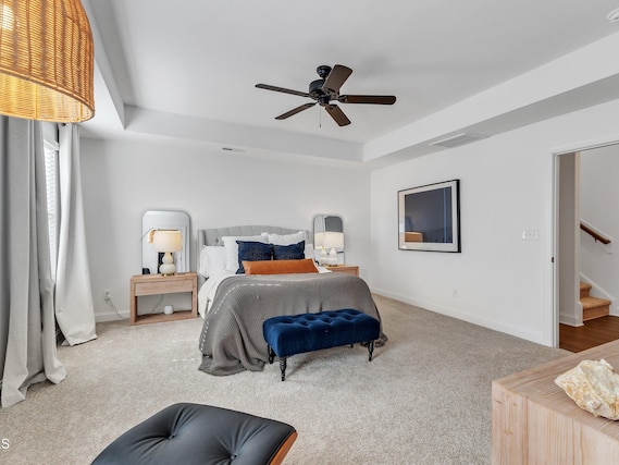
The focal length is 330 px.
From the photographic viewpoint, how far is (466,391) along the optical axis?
7.68 feet

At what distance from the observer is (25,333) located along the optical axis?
2346 millimetres

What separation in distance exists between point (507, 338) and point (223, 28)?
399 cm

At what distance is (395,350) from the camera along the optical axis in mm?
3178

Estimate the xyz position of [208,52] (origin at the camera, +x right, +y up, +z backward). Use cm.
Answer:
(-83, 147, -274)

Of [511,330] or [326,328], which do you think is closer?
[326,328]

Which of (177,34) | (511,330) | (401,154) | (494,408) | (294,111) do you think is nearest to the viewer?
(494,408)

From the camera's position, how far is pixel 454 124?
368 cm

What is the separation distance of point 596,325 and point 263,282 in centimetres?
419

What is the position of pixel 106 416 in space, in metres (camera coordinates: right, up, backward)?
(-1.26, -1.15, -2.11)

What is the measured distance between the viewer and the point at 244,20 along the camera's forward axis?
2.31m

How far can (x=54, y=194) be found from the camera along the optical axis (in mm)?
3583

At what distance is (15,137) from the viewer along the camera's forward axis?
2311 mm

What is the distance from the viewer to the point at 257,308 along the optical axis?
290 centimetres

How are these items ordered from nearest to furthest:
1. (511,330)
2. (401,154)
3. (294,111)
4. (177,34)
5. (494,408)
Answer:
(494,408)
(177,34)
(294,111)
(511,330)
(401,154)

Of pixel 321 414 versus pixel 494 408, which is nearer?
pixel 494 408

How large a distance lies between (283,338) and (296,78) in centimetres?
234

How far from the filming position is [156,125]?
13.2 ft

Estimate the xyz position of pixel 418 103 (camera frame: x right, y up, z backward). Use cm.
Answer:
(123, 145, -367)

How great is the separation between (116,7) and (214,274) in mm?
2846

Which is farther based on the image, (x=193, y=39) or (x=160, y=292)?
(x=160, y=292)

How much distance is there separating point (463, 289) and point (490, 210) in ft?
3.55

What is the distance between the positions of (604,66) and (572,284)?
2805 millimetres
